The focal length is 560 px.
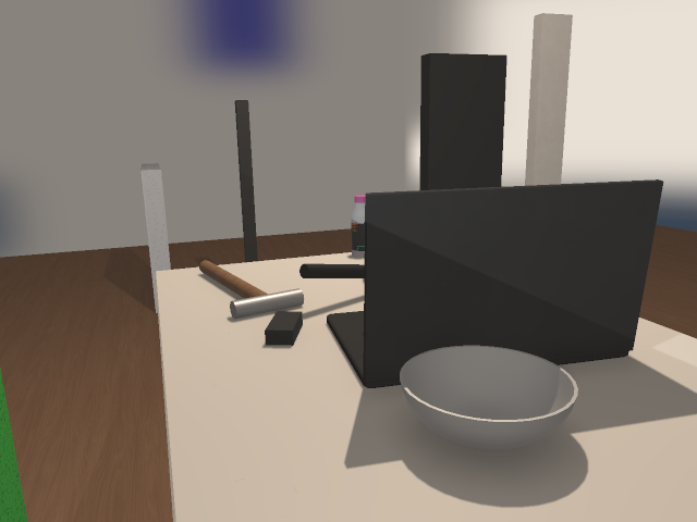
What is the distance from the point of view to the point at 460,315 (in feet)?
1.913

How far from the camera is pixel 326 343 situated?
71.5cm

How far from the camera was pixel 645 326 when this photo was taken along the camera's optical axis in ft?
2.462

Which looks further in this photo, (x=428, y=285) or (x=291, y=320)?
(x=291, y=320)

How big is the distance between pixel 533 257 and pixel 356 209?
618 millimetres

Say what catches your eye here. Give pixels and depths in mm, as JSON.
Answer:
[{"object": "box", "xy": [283, 328], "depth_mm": 708}, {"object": "bowl", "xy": [488, 396], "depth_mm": 546}, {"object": "bottle", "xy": [358, 227], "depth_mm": 1166}, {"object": "laptop", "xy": [501, 273], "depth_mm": 578}]

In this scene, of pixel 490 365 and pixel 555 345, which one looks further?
pixel 555 345

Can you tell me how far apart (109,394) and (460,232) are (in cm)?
200.7

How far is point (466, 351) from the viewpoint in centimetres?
56.4

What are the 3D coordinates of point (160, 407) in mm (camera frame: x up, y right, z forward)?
(-543, -697, 2063)

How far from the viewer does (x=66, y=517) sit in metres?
1.482

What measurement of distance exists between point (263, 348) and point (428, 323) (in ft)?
0.763

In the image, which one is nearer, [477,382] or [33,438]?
[477,382]

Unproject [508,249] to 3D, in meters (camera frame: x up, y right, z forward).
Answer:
(0.012, 0.164, 0.571)

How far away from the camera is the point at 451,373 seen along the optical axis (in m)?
0.558

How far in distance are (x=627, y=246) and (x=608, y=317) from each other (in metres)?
0.084

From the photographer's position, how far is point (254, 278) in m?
1.030

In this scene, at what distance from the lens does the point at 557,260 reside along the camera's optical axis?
23.19 inches
